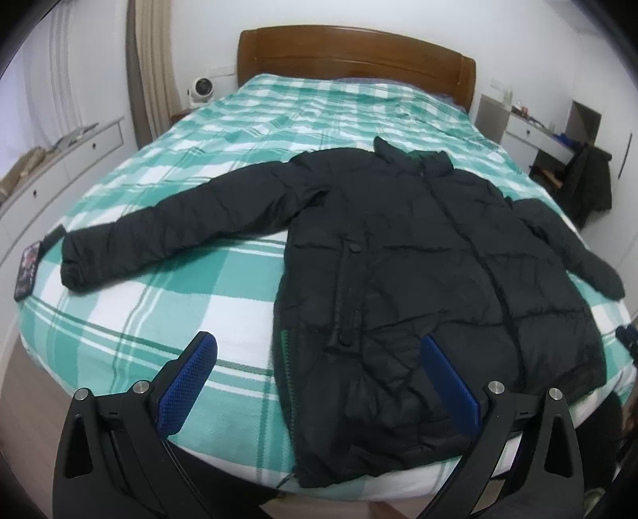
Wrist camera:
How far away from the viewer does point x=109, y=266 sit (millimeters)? about 242 millimeters
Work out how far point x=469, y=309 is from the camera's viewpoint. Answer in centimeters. about 21.4 centimeters
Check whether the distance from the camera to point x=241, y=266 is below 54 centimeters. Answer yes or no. yes
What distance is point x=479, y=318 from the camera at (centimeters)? about 20.8 centimeters
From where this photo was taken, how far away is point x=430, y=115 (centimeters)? about 118.0 centimeters
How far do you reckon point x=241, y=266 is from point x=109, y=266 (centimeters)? about 19.0 centimeters
